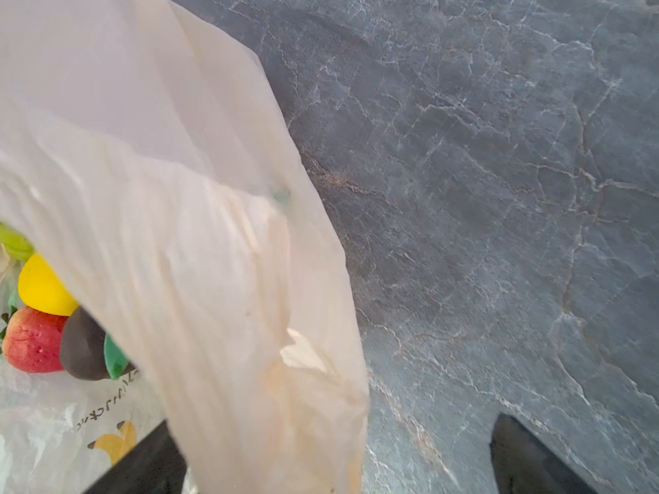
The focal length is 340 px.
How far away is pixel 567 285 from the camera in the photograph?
0.584 ft

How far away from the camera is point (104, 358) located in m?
0.25

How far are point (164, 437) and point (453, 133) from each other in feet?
0.68

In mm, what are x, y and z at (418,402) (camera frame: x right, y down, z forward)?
(53, 86, 201)

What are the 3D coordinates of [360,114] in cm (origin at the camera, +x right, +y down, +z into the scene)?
(2.3, -8.9, 24.2)

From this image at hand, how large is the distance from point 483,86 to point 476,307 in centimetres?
12.8

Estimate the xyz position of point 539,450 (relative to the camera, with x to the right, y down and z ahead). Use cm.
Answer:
(4.8, 4.4, 7.8)

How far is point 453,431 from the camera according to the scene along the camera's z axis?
0.628 ft

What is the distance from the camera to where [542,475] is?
7.2 centimetres

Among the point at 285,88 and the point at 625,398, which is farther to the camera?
the point at 285,88

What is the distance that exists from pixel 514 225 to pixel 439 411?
109 mm

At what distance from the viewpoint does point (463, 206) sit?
0.20 m

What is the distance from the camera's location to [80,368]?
0.25 m

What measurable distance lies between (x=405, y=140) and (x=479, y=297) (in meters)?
0.10

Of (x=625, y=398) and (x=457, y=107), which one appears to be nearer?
(x=625, y=398)

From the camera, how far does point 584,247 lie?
0.18 m

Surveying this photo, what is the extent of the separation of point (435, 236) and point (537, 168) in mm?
67

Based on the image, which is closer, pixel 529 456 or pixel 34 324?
pixel 529 456

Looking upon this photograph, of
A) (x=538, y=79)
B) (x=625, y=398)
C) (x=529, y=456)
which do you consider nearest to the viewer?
(x=529, y=456)

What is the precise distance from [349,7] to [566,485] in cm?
29.2

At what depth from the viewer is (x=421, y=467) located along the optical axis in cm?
19.6

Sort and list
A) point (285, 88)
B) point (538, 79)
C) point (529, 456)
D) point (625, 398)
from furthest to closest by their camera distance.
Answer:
point (285, 88)
point (538, 79)
point (625, 398)
point (529, 456)

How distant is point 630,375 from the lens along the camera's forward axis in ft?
0.53
